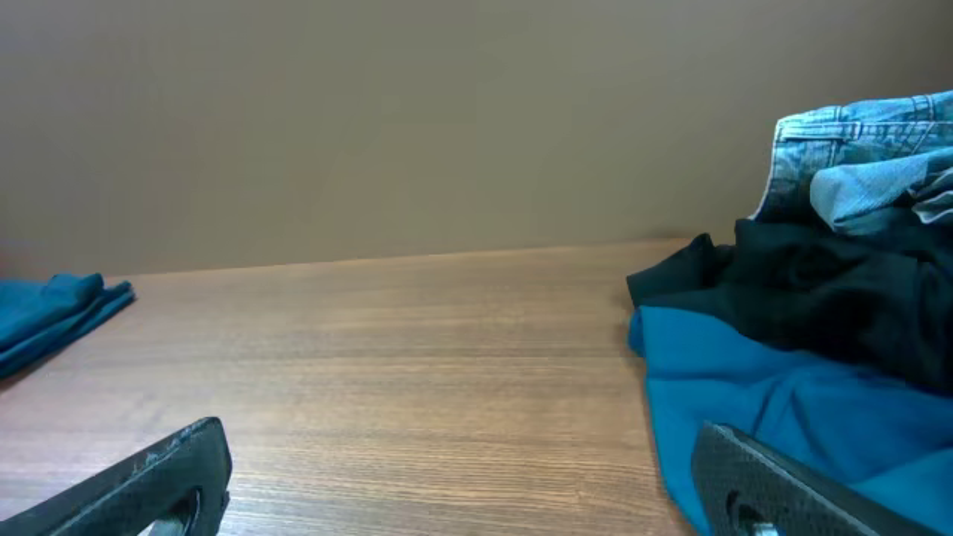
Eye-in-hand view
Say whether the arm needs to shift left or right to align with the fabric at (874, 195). Right.
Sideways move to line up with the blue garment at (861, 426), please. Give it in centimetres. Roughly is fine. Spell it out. Twenty-two centimetres to the right.
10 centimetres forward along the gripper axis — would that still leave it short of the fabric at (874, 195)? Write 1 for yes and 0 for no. 1
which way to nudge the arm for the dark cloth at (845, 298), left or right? Right.
